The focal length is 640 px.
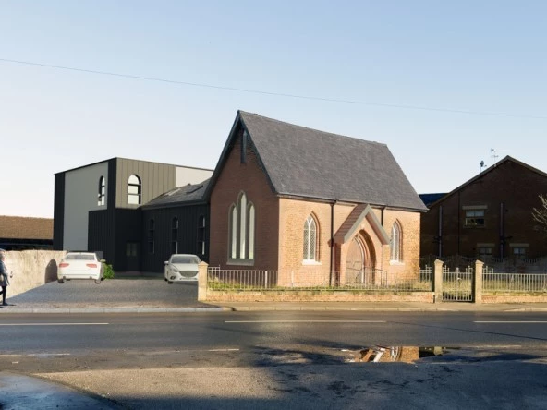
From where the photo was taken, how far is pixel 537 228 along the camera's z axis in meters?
45.2

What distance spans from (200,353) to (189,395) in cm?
369

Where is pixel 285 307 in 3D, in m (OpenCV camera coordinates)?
(0.42, 3.72, 23.12)

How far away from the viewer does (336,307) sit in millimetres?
23658

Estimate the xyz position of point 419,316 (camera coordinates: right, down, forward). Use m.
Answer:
(4.93, 3.77, 21.57)

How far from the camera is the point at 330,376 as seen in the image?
33.4ft

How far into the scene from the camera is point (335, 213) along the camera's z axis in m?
32.7

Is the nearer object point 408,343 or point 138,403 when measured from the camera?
point 138,403

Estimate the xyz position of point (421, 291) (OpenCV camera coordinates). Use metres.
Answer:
(6.30, 3.67, 27.07)

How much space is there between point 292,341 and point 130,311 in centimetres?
851

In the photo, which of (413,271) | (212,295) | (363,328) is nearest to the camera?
(363,328)

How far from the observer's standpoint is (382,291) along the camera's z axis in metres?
26.6

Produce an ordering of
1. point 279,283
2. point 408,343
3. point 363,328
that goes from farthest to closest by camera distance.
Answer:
1. point 279,283
2. point 363,328
3. point 408,343

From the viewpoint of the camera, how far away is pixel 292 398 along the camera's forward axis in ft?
28.4

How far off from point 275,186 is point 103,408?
72.7ft

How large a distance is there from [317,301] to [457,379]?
49.8 feet

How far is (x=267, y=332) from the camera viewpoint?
15.6m

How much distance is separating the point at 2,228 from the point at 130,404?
6068 cm

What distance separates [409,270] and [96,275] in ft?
56.7

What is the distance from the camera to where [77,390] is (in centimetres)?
872

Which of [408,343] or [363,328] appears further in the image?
[363,328]

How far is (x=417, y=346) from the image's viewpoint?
13818 mm

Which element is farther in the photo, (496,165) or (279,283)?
(496,165)
